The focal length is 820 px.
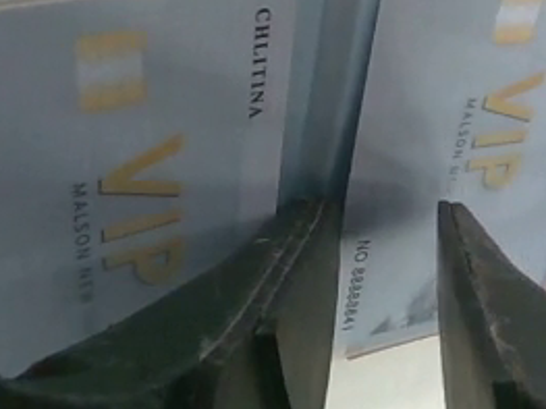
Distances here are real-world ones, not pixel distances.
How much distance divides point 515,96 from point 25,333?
0.306 ft

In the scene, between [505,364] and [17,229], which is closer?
[505,364]

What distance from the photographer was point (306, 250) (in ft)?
0.40

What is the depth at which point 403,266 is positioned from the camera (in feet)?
0.55

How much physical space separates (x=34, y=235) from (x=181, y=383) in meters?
0.06

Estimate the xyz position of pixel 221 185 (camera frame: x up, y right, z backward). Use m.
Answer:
(0.003, -0.008, -0.134)

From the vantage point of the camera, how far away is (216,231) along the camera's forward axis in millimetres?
139

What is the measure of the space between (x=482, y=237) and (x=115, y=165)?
0.179 feet

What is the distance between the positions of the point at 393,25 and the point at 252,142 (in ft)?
0.10

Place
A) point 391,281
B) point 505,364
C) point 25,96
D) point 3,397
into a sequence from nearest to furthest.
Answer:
point 3,397, point 505,364, point 25,96, point 391,281

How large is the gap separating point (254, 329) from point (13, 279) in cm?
5.3

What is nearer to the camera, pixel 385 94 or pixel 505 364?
pixel 505 364

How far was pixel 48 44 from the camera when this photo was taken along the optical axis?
0.11 metres

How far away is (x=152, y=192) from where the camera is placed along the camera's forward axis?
0.13 meters

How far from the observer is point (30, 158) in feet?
0.39

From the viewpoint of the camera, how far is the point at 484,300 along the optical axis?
92 mm

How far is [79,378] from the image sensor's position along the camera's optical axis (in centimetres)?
7.4

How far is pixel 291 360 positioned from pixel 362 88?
4.8 cm

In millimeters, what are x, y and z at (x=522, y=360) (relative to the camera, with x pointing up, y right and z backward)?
(-15, 23, -75)

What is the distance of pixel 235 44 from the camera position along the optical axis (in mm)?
118

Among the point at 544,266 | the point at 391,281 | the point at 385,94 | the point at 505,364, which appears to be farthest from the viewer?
the point at 544,266

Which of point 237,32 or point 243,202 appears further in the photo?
point 243,202

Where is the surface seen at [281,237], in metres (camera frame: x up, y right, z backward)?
(-0.005, 0.001, -0.120)
